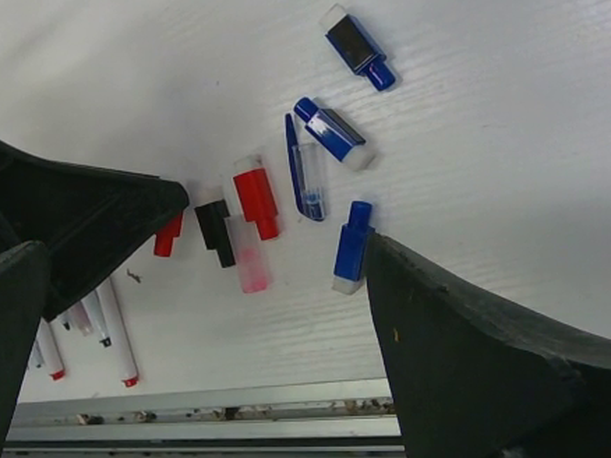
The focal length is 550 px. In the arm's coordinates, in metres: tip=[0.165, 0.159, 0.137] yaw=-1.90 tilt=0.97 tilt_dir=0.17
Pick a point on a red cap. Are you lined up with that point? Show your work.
Red cap: at (254, 189)
Going straight down, the gripper lands at: (357, 213)
Offset right in the picture ≈ -0.049 m
Offset up in the picture ≈ 0.010 m
Picture right, in the arm's axes = (cos(yaw), sin(yaw)) = (cos(-1.90), sin(-1.90)) = (-0.323, -0.946)
Picture up, in the arm's axes = (-sin(yaw), cos(yaw)) = (0.946, -0.323)
Move = offset right × picture right + offset up × picture up = -0.049 × (-0.323, -0.946) + 0.010 × (0.946, -0.323) = (0.025, 0.043) m
Target = tip + move = (0.165, 0.159) + (0.025, 0.043) = (0.190, 0.202) m
Length of the move = √(0.025² + 0.043²) = 0.050 m
Lined up (within 0.02 m)? 0.050 ≥ 0.02, so no
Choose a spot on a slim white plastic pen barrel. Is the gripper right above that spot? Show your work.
Slim white plastic pen barrel: at (124, 352)
Going straight down, the gripper lands at: (357, 213)
Offset right in the picture ≈ -0.148 m
Offset up in the picture ≈ -0.093 m
Picture right, in the arm's axes = (cos(yaw), sin(yaw)) = (cos(-1.90), sin(-1.90)) = (-0.323, -0.946)
Picture up, in the arm's axes = (-sin(yaw), cos(yaw)) = (0.946, -0.323)
Move = offset right × picture right + offset up × picture up = -0.148 × (-0.323, -0.946) + (-0.093) × (0.946, -0.323) = (-0.040, 0.170) m
Target = tip + move = (0.165, 0.159) + (-0.040, 0.170) = (0.125, 0.329) m
Length of the move = √((-0.040)² + 0.170²) = 0.175 m
Lined up (within 0.02 m)? 0.175 ≥ 0.02, so no
